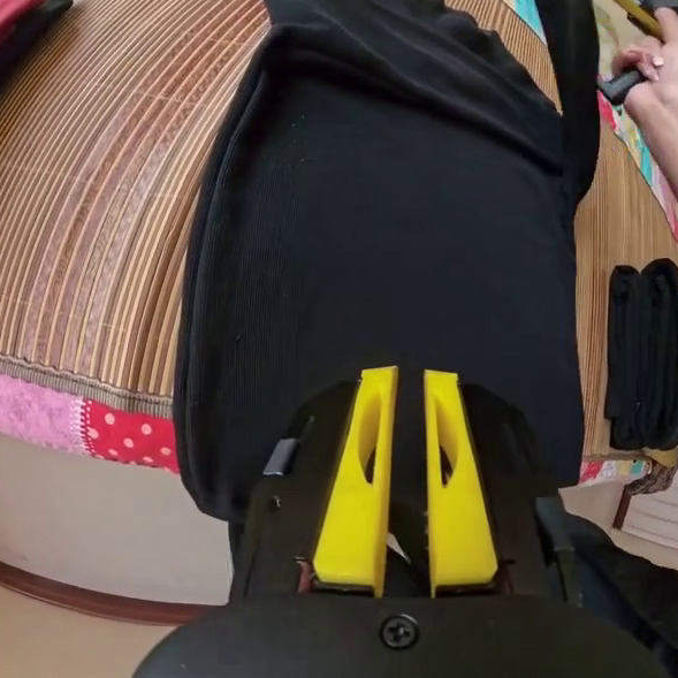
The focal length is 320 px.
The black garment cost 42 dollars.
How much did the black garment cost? The black garment cost 42 dollars.
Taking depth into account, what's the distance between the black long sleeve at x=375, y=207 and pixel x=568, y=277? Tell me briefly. My estimate is 0.309 metres.
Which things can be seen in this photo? There is a black garment, a folded black cloth item, a striped mat, colourful patterned fabric, a gripper with yellow fingers and a hand.
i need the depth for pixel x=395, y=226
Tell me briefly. It's 0.280 metres away.
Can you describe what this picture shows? A gripper is held over a black garment spread on a striped mat, with a folded black cloth item and part of a person's hand on the right.
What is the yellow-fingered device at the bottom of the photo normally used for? It is used for gripping and picking things up.
